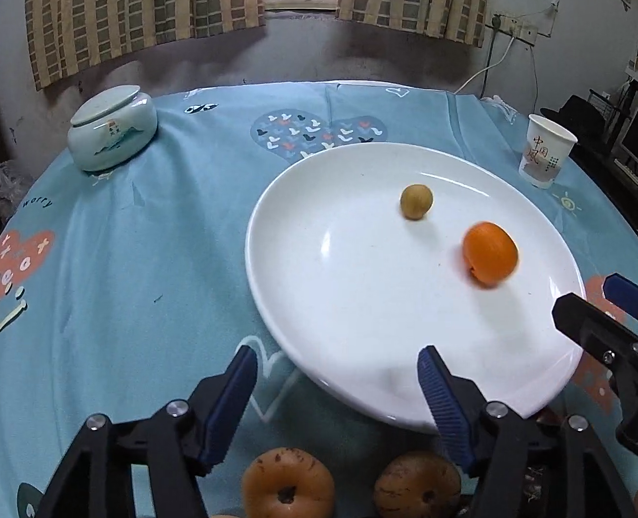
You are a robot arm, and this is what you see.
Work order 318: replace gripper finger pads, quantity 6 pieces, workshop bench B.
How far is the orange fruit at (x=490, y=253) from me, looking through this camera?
about 17.6 centimeters
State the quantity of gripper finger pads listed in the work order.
6 pieces
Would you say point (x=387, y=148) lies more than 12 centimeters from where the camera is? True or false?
true
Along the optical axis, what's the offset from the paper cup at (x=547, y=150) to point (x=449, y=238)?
about -3.9 centimeters
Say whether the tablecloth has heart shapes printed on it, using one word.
Yes
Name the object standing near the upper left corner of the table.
A lidded ceramic jar
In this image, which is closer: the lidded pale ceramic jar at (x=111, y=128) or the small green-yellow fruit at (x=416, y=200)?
the small green-yellow fruit
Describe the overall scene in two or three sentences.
A table covered with a blue cloth printed with hearts holds a white plate with two small round fruits on it. A lidded ceramic jar and a paper cup stand towards the back, and two brownish-orange round items lie at the front. Black gripper fingers with dark blue pads reach in from the bottom and right edges.
